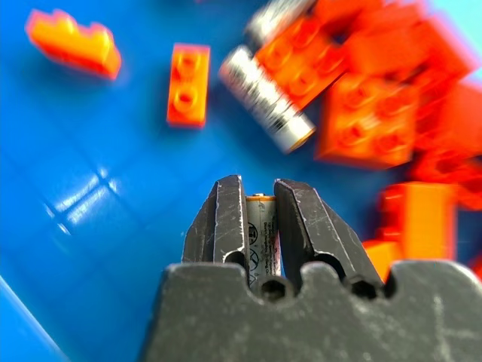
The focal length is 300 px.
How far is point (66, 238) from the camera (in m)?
0.145
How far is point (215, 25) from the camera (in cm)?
16.2
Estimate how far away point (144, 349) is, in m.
0.043
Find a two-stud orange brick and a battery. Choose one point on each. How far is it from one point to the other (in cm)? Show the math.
Two-stud orange brick: pixel (190, 68), depth ~ 14.6 cm
Battery: pixel (287, 124), depth ~ 14.0 cm
Difference across the image ~ 5.5 cm
Depth difference = 14.6 - 14.0 = 0.6 cm
Distance = sqrt(difference across the image**2 + depth difference**2) = sqrt(5.5**2 + 0.6**2) = 5.5 cm
